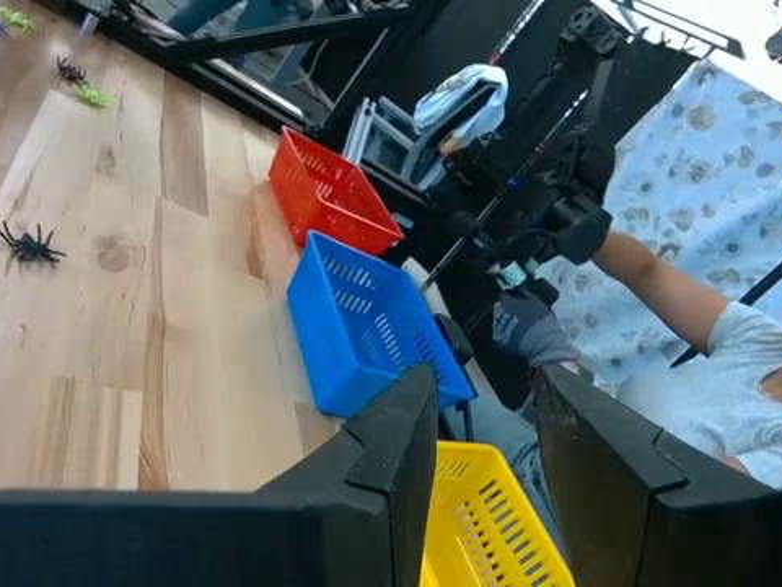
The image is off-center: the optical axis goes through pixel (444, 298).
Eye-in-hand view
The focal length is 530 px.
Q: What is the position of the black spider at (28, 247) relative to the gripper's fingertip point, as x, y, z in cm with camera axes x right, y down, z forward?
A: (-24.9, -4.9, 19.1)
